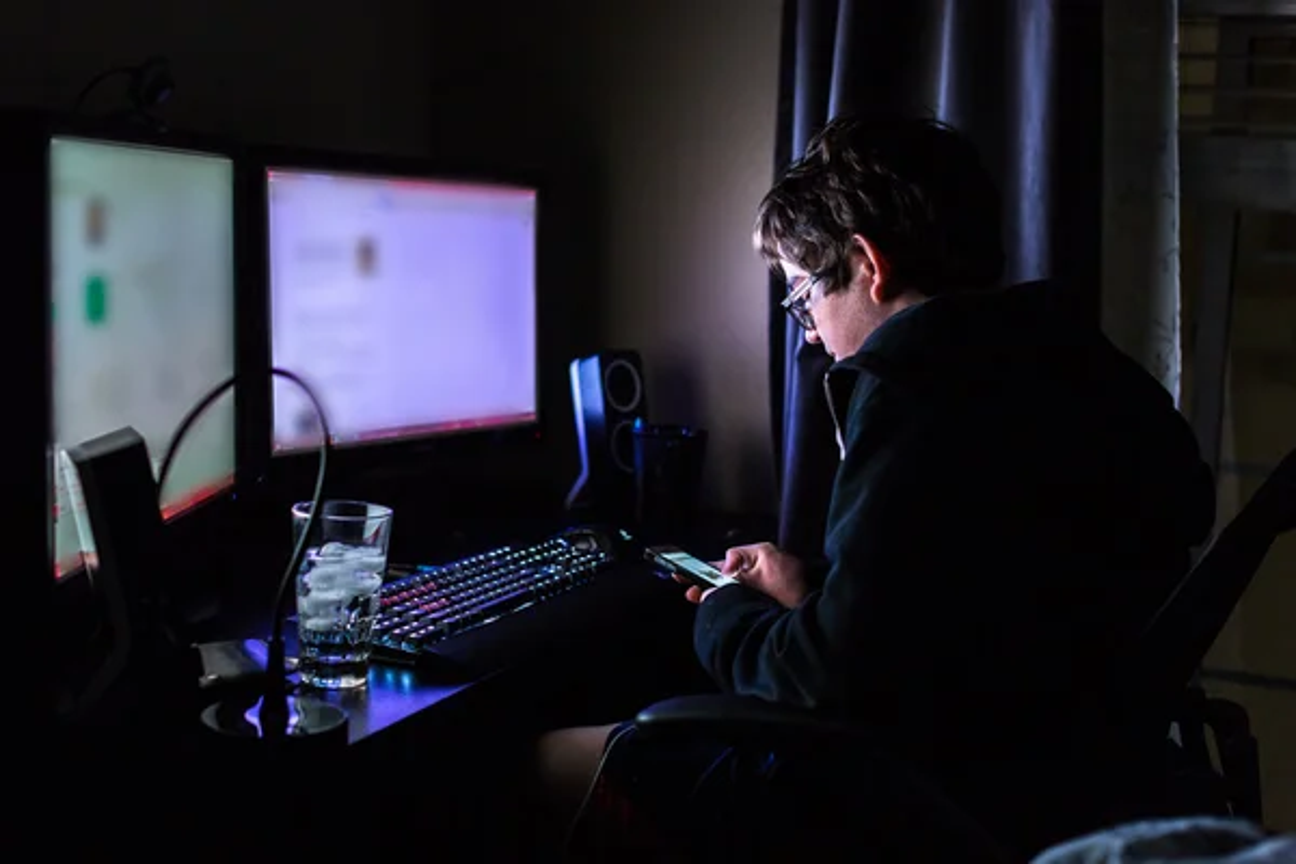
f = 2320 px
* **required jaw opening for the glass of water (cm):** 7
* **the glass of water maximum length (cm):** 15
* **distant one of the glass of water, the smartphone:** smartphone
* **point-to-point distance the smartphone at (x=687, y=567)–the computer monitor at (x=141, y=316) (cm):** 59
